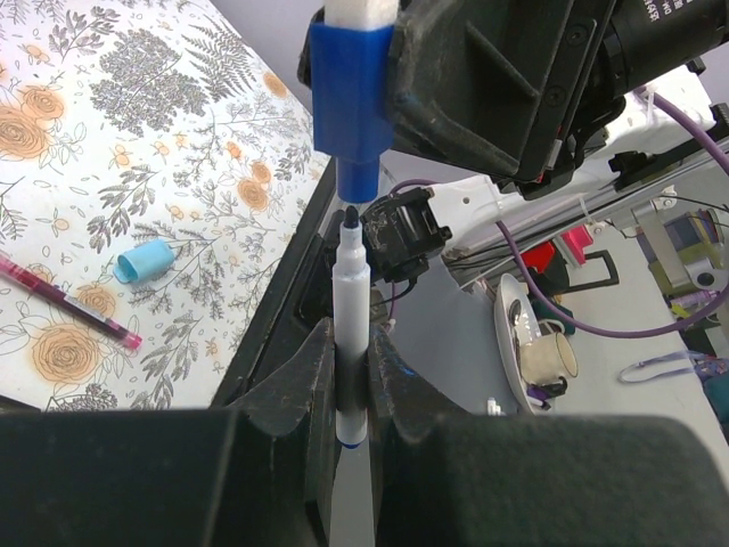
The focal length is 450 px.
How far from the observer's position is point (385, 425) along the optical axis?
0.217 ft

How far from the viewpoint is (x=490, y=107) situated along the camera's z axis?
12.6cm

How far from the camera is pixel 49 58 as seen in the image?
371 millimetres

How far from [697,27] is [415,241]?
28.5cm

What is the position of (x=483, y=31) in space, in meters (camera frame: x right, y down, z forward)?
(0.032, -0.061, 0.110)

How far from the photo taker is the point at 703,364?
2.15 meters

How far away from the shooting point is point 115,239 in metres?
0.35

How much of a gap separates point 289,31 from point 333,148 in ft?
2.12

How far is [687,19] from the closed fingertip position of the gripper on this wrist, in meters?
0.19

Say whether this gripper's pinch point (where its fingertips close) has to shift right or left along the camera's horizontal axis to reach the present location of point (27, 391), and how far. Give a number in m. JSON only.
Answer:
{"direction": "left", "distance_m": 0.198}

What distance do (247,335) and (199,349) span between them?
0.06 m

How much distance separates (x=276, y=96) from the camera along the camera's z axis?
2.003 ft

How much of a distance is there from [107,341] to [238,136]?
0.29 meters

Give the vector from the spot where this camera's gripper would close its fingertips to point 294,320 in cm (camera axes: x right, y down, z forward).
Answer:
(-6.3, 2.7, 31.9)

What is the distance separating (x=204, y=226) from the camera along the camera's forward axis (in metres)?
0.42

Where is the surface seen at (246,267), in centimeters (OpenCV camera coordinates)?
(-10.8, -1.0, 44.5)

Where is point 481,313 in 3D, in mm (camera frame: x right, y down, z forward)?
(239, 69, 848)

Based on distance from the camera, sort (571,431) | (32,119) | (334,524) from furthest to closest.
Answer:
(334,524) > (32,119) > (571,431)

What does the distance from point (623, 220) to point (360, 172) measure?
752mm

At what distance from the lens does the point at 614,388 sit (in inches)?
89.48

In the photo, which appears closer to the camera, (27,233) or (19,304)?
(19,304)

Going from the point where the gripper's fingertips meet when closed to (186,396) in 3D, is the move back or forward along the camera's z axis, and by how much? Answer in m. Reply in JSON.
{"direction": "forward", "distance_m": 0.194}

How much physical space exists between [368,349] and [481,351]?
709 millimetres

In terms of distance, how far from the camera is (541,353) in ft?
2.73

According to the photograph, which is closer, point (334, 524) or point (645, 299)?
point (334, 524)

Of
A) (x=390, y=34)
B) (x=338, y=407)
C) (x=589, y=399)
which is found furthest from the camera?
(x=589, y=399)

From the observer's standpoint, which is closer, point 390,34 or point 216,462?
point 216,462
